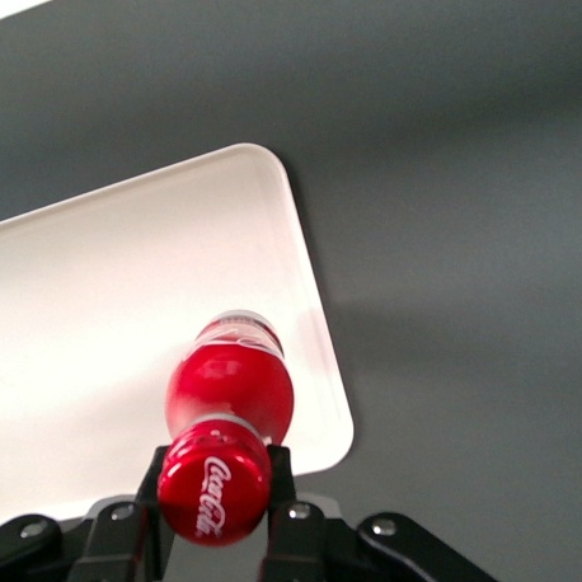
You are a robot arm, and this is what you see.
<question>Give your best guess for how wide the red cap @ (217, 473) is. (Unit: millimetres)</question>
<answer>27</answer>
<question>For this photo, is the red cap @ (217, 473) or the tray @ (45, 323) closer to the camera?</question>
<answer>red cap</answer>
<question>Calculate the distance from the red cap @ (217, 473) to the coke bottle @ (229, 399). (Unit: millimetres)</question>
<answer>44</answer>
